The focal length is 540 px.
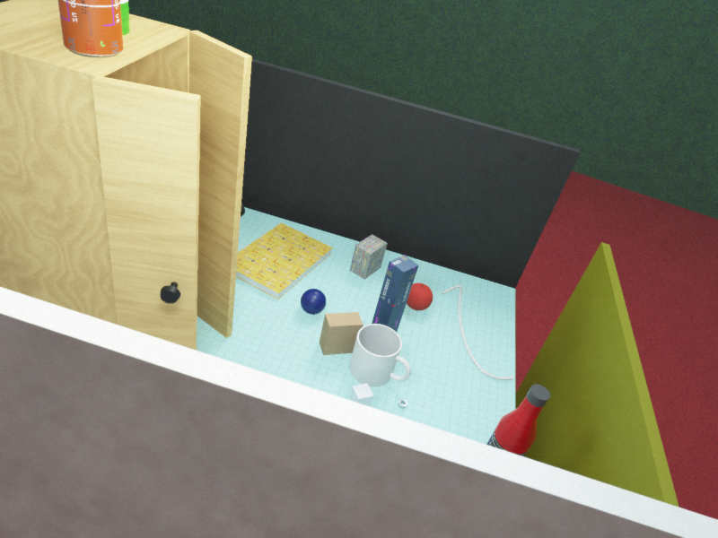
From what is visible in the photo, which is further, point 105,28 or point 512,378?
point 512,378

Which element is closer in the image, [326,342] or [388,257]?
[326,342]

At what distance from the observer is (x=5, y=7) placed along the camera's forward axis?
724 millimetres

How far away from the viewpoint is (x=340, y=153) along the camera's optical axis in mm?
1375

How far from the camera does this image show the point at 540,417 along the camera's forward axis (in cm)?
135.3

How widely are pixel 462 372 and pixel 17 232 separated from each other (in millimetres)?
839

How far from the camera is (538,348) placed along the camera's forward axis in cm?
238.1

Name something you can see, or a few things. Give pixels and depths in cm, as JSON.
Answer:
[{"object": "box", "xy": [395, 292], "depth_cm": 107.9}, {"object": "ball", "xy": [313, 301], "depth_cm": 115.5}]

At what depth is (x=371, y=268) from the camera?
1323 millimetres

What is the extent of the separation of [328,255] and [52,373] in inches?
39.84

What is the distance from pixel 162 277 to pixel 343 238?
72.9 centimetres

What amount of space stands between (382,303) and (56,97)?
0.69 meters

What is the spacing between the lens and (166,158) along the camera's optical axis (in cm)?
65.4

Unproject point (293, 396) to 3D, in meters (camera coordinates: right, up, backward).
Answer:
(-0.042, -0.081, -0.341)

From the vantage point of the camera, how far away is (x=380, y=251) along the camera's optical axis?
1.32 metres

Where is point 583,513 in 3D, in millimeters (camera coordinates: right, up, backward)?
(135, -147, -325)

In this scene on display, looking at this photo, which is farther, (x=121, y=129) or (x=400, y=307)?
(x=400, y=307)

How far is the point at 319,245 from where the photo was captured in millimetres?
1371
